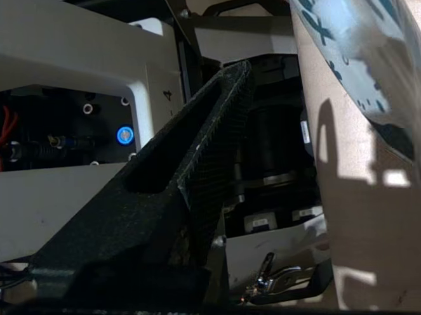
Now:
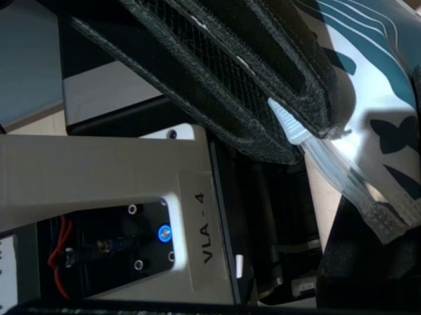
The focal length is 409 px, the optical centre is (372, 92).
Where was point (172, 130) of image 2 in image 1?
[138, 24]
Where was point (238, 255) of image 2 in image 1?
hidden
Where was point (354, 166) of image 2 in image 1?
moved
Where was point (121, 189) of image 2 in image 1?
[87, 63]
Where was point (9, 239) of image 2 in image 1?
out of view
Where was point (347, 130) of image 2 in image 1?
moved
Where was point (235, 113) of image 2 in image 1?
on the gripper
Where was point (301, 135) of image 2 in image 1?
moved
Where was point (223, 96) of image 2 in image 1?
on the gripper
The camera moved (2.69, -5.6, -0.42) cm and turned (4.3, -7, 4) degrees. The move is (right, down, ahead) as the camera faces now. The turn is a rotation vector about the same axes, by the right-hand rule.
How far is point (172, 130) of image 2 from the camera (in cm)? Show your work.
Same point in image 1: (138, 24)
Lens distortion: small
With the camera's turn undone = (138, 24) rotated by (-4.3, 7, -4) degrees = (199, 72)
Disparity in y = 72 − 130 = -58 px
Pixels from centre = 72 − 92 = -20 px
Depth = (focal length × move down − pixels from centre × move ahead) / disparity = (409 × (-5.6) − (-20) × (-0.42)) / (-58) = (-2290.4 − 8.4) / (-58) = -2298.8 / (-58) = 39.6 cm
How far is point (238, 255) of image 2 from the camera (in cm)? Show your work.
Same point in image 1: hidden, so can't triangulate
Estimated depth ≈ 38.1 cm
